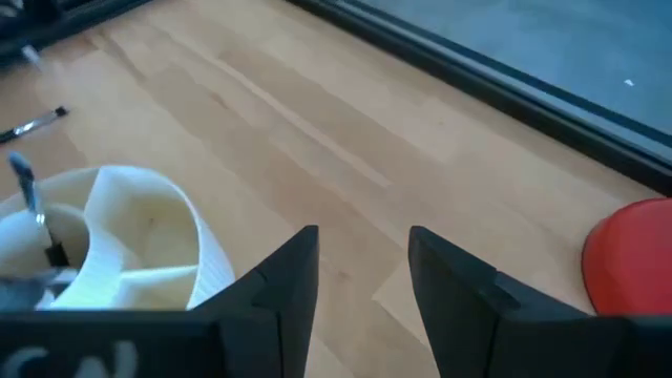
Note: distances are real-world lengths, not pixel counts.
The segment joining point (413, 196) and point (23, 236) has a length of twenty-seven centimetres.
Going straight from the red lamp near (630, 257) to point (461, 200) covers thirteen centimetres.
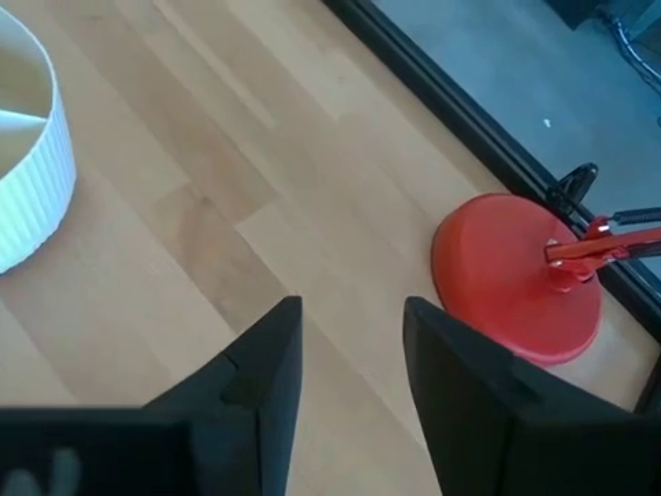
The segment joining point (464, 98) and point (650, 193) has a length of two hundred seven centimetres.
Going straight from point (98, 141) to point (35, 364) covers sixteen centimetres.
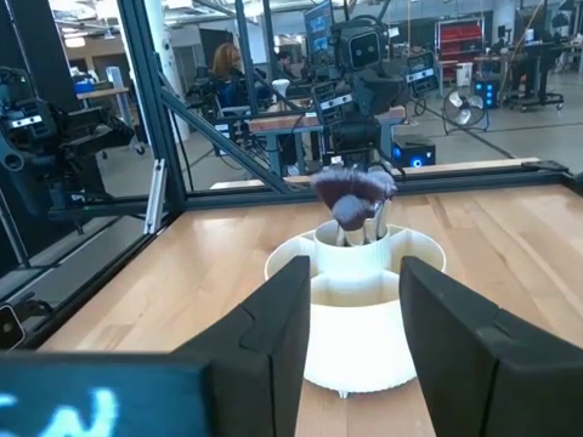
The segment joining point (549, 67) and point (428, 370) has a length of five hundred ten centimetres.
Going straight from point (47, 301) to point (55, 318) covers six centimetres.
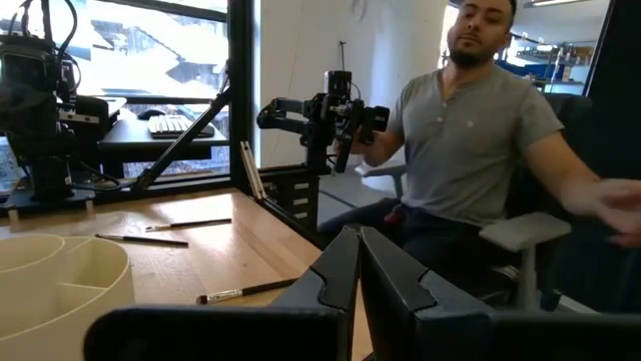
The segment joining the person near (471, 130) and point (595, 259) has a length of fifty-six centimetres.
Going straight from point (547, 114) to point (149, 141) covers one hundred four centimetres.
